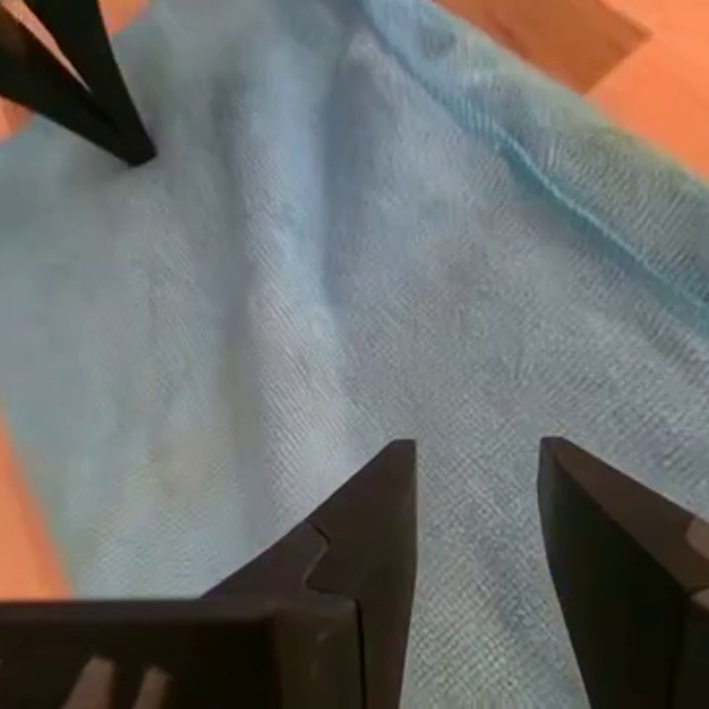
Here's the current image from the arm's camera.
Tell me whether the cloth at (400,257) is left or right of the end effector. left
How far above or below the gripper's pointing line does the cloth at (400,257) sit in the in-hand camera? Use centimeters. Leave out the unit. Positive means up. +1.8
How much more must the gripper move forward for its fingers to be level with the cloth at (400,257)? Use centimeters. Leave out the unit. 8.8
